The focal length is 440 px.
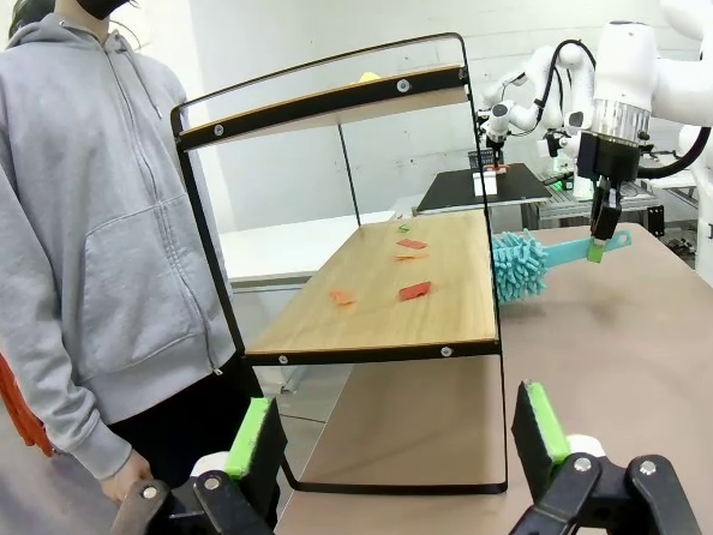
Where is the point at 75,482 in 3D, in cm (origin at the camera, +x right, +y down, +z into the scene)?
(-138.2, 104.7, 162.1)

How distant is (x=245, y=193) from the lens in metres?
2.00

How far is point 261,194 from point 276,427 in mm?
2086

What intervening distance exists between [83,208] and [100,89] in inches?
6.89

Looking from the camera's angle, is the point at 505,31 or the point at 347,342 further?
the point at 505,31

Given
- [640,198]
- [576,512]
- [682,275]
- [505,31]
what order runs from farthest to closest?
[505,31], [640,198], [682,275], [576,512]

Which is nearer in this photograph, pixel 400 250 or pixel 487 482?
pixel 487 482

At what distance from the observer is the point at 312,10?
313.5cm

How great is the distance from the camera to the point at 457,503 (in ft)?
1.10

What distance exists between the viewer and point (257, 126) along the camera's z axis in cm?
27.6

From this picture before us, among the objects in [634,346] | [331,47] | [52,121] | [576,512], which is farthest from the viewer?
[331,47]

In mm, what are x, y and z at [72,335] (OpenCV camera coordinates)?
(-362, 86, 468)

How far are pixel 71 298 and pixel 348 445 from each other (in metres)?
0.38

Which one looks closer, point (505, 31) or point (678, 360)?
point (678, 360)

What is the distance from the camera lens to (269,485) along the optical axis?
0.12m

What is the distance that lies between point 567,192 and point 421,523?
77.61 inches

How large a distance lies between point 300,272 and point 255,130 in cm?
81.0

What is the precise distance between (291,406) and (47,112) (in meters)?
1.65

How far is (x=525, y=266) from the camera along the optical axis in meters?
0.59

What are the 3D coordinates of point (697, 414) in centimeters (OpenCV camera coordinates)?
(35.8, 15.4, 33.6)

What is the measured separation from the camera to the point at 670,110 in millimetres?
454

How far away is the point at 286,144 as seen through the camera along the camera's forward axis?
240.6 cm

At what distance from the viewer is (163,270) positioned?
572 millimetres
